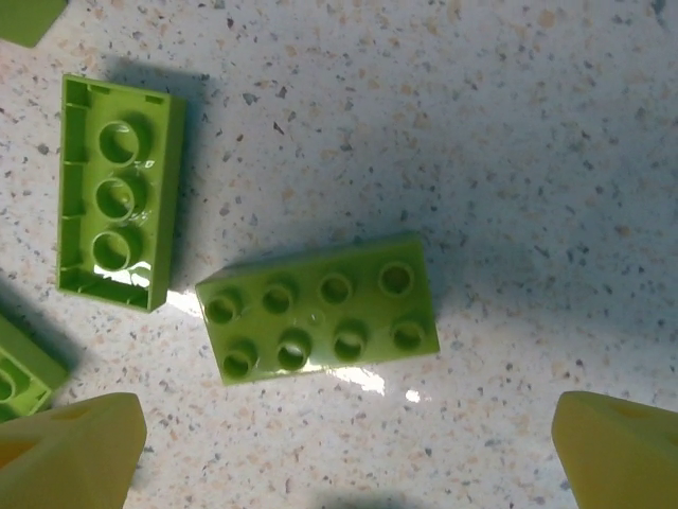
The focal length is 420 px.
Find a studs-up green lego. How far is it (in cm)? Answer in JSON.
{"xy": [318, 308], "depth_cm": 11.3}
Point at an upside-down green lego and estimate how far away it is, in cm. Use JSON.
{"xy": [117, 207], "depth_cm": 12.4}
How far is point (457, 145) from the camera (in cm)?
11.8
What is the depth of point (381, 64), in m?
0.116
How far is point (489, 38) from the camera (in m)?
0.111
